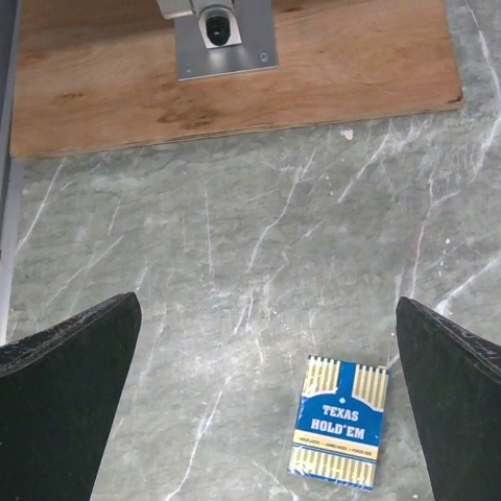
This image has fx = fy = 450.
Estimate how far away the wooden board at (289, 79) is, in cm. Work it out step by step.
Real size ≈ 44.2 cm
Edges: (16, 79), (458, 79)
Size in the image = 458 - 16 = 442 px
Depth = focal length × real size / size in the image = 450 × 44.2 / 442 = 45.0 cm
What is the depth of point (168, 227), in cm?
42.1
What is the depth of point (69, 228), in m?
0.43
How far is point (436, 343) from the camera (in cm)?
11.1
